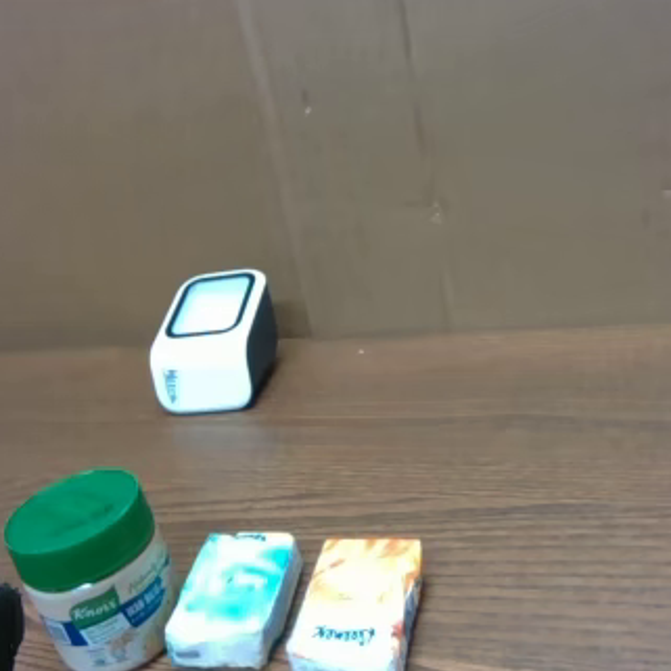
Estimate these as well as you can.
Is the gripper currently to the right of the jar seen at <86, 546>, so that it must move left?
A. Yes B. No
A.

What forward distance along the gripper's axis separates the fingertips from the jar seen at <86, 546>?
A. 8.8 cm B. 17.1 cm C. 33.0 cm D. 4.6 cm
B.

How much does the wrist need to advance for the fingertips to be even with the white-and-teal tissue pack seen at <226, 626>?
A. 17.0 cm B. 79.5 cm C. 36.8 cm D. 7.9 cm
A.

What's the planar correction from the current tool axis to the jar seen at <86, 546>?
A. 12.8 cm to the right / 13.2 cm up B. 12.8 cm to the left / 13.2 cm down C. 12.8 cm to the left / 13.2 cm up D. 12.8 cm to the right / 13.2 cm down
B.

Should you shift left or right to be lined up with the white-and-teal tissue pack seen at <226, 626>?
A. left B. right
A.

